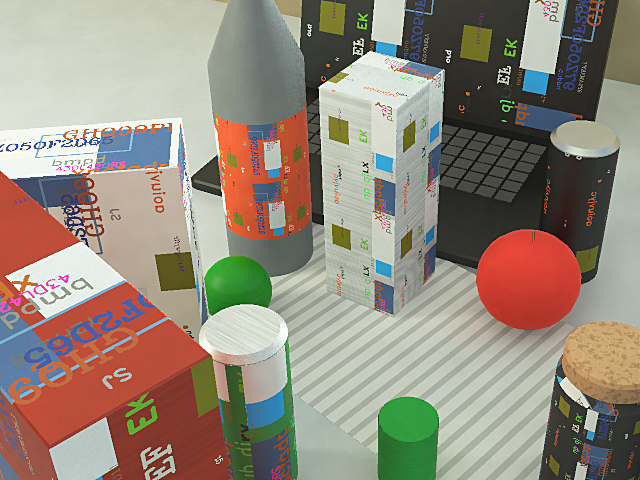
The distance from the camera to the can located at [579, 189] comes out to 28.2 in.
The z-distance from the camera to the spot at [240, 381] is 21.1 in.
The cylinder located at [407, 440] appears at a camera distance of 22.7 in.
